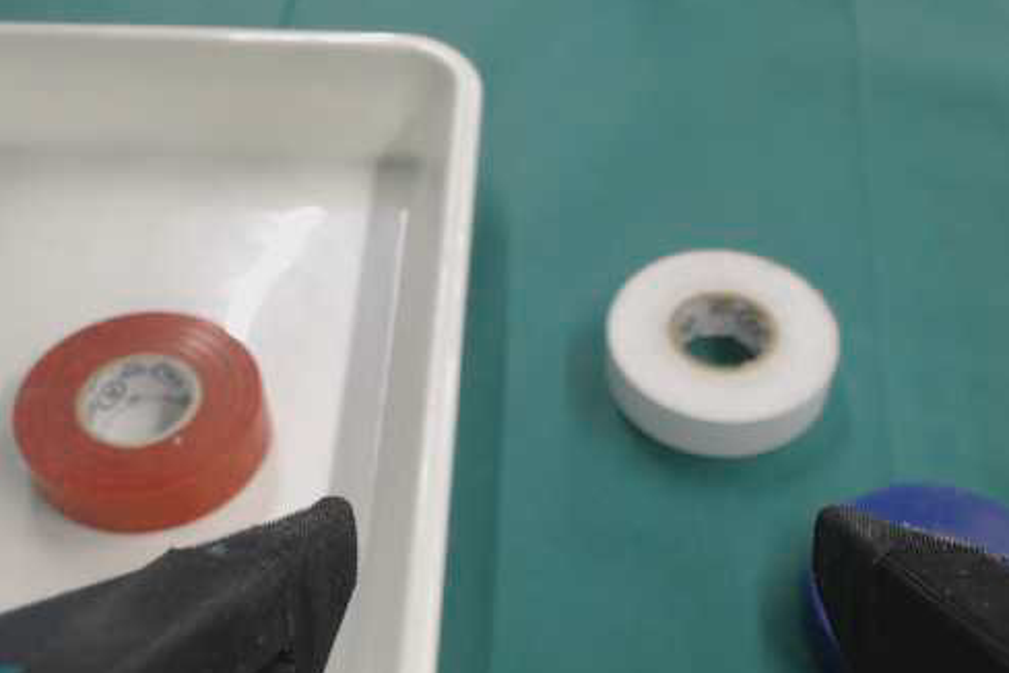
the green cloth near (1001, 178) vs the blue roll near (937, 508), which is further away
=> The green cloth.
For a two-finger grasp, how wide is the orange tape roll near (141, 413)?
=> 71 mm.
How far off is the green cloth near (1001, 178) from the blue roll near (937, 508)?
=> 182 mm.
